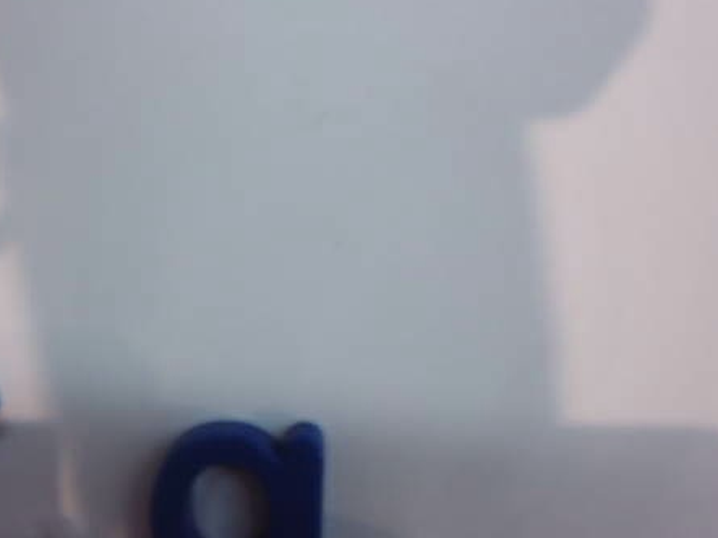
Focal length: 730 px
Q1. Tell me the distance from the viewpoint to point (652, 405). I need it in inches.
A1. 4.1 in

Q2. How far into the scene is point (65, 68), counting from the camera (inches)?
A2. 3.7 in

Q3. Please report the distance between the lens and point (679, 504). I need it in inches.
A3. 4.2 in

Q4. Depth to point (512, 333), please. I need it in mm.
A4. 103 mm

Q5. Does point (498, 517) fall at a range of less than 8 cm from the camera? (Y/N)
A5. N

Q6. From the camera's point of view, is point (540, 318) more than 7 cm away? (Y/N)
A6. Y

